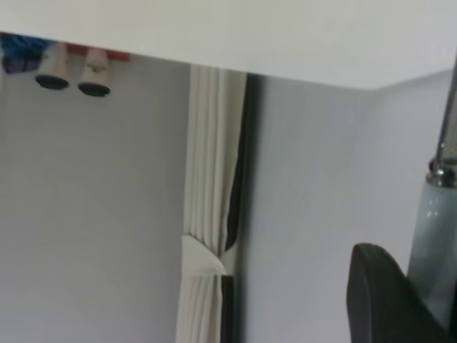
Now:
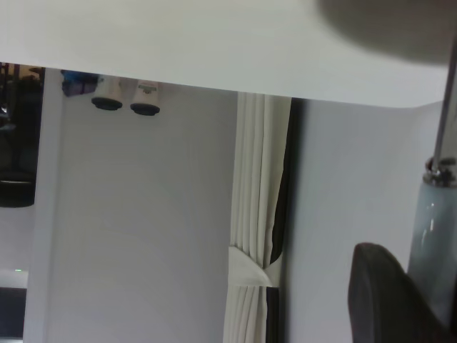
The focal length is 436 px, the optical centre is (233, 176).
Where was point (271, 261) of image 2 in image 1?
[226, 249]
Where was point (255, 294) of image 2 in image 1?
[210, 283]
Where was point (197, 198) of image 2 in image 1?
[149, 185]
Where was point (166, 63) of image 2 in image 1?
[126, 27]
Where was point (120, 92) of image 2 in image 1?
[66, 70]
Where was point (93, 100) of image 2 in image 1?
[37, 78]
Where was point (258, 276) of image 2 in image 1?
[212, 265]
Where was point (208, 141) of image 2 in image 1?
[161, 126]
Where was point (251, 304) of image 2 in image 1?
[205, 292]
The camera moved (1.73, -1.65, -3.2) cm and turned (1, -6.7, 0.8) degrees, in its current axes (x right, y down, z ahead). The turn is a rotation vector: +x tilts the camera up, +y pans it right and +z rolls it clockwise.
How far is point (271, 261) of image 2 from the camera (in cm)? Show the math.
Match in image 1: (226, 249)
Lens distortion: small
Corrected for the turn = (226, 249) rotated by (-1, 6.7, -0.8) degrees = (278, 257)
Shift in x = 278 - 271 = 7 px, too small to triangulate
Depth by eye ≈ 122.0 cm
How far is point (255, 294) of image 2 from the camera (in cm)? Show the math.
Match in image 1: (210, 283)
Lens distortion: small
Corrected for the turn = (210, 283) rotated by (-1, 6.7, -0.8) degrees = (263, 291)
Shift in x = 263 - 255 = 8 px, too small to triangulate
Depth by eye ≈ 124.2 cm
